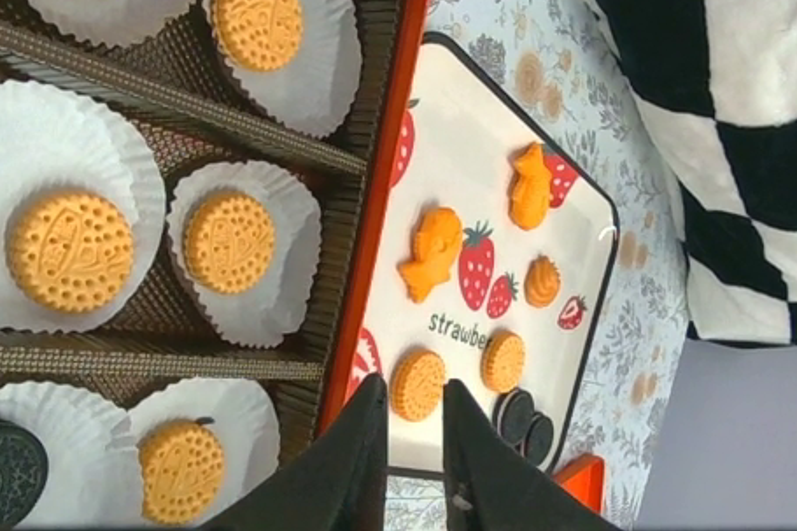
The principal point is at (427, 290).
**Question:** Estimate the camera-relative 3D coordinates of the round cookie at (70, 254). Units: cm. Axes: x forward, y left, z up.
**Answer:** (28.9, 13.8, 1.4)

